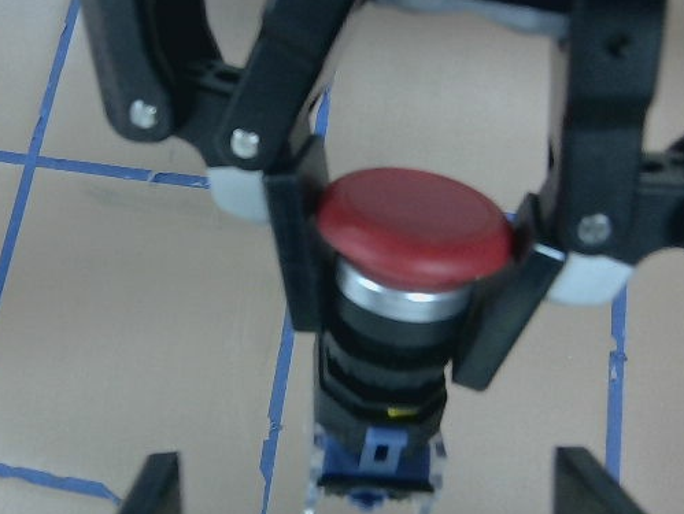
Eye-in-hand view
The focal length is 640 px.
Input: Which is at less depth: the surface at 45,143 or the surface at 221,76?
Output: The surface at 221,76
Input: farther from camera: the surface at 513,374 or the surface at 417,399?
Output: The surface at 513,374
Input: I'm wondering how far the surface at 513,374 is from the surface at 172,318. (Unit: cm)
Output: About 25.8 cm
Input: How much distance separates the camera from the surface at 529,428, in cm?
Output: About 46.0 cm
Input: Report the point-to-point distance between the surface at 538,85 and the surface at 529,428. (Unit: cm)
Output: About 26.8 cm
